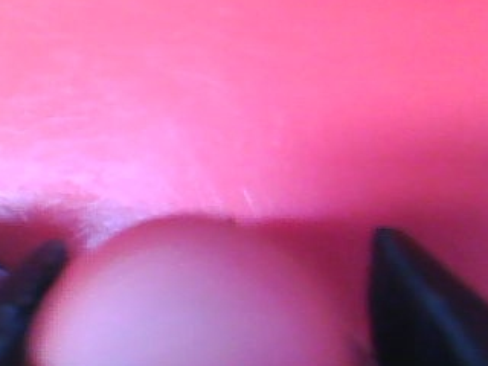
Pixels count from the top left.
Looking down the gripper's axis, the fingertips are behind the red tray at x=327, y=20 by 6.6 cm.
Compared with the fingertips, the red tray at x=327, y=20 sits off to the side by 2.2 cm to the right.
